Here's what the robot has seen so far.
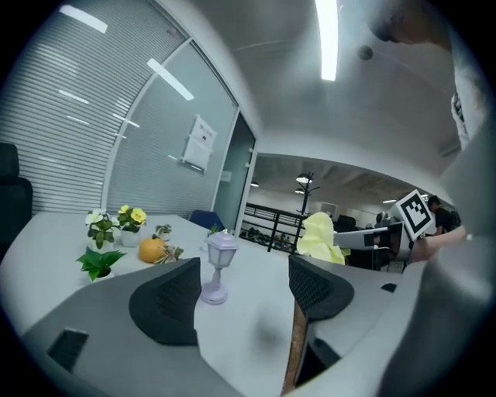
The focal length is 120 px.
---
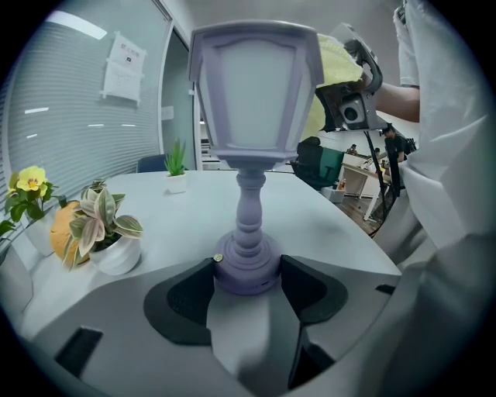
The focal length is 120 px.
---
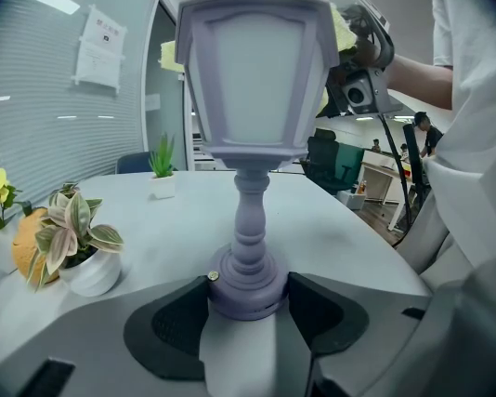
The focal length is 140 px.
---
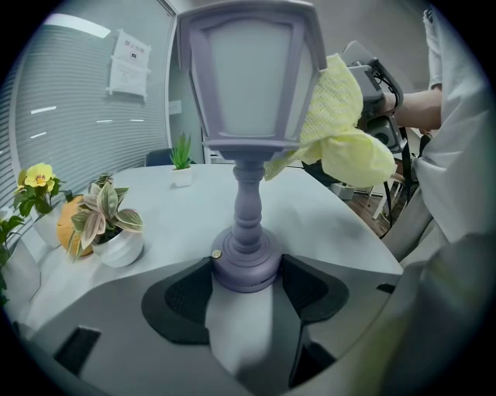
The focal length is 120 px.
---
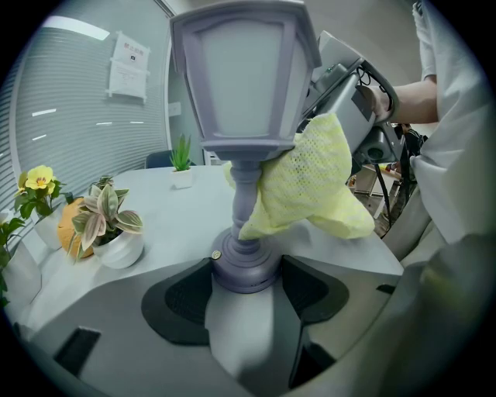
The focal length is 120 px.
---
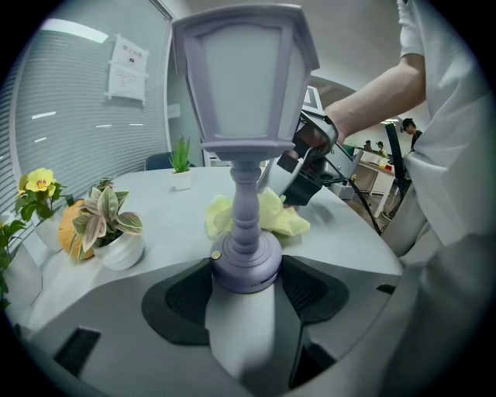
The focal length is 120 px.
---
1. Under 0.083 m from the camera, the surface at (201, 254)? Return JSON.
{"value": false}
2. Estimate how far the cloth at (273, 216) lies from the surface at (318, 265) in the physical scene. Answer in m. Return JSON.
{"value_m": 0.06}
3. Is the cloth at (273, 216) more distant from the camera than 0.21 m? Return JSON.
{"value": false}
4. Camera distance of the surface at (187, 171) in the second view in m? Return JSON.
{"value_m": 0.48}
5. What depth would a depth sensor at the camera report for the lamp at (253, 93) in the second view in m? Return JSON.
{"value_m": 0.04}
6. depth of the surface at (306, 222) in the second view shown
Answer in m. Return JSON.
{"value_m": 0.19}
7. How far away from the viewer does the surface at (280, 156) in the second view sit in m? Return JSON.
{"value_m": 0.05}
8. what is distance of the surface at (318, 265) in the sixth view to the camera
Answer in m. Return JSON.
{"value_m": 0.07}
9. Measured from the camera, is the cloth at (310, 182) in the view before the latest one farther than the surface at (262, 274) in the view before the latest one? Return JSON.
{"value": false}
